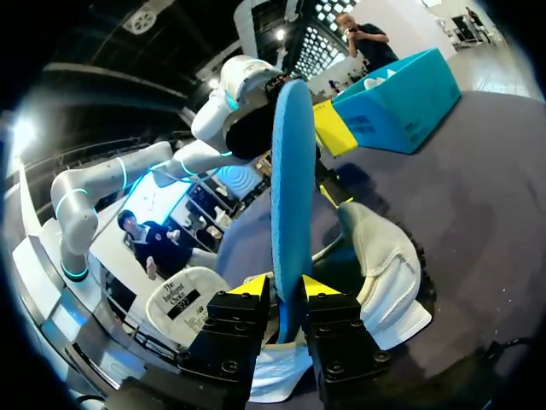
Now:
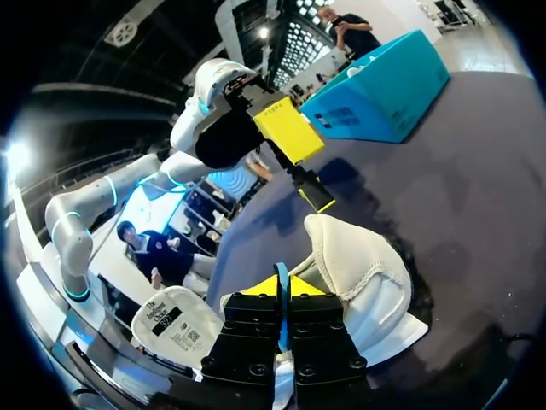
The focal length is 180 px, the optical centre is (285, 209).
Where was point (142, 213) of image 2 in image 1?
[145, 202]
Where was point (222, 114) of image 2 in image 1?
[256, 108]
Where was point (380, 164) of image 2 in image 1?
[391, 171]
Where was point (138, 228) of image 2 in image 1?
[139, 218]
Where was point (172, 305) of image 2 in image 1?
[191, 287]
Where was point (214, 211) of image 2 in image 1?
[216, 207]
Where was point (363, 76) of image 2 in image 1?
[382, 88]
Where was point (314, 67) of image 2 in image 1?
[327, 74]
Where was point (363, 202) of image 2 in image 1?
[374, 204]
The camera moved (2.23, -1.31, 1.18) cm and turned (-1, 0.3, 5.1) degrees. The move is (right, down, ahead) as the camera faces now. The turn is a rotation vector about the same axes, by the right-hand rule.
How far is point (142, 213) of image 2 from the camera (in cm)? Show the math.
In image 1: (145, 202)
Lens distortion: too large to triangulate
Depth: about 173.5 cm
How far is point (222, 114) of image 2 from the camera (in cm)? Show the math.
In image 1: (256, 108)
Lens distortion: too large to triangulate
Depth: about 16.2 cm
